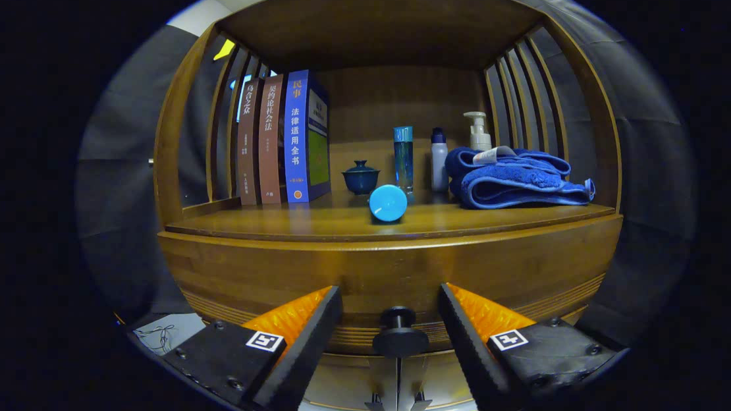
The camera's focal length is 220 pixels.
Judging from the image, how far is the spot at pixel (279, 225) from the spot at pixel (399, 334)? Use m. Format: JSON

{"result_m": 0.143}

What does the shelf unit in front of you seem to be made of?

Brown wood.

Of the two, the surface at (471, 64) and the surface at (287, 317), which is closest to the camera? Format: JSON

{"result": "surface at (287, 317)"}

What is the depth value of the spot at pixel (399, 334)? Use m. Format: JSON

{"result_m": 0.103}

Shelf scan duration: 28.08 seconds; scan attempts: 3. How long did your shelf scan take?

The shelf scan took 28.08 seconds.

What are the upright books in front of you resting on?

The upright books are resting on the wooden shelf.

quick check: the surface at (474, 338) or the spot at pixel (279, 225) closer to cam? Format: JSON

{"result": "surface at (474, 338)"}

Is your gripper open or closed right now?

It is open.

